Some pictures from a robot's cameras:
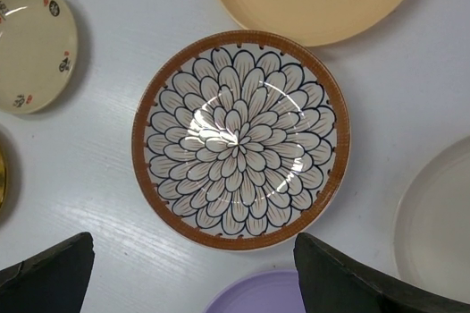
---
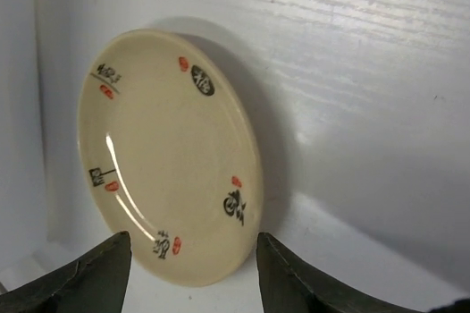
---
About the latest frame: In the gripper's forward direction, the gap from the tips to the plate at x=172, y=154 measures 2.9 inches.
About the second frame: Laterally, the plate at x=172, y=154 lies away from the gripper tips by 0.6 inches to the left.
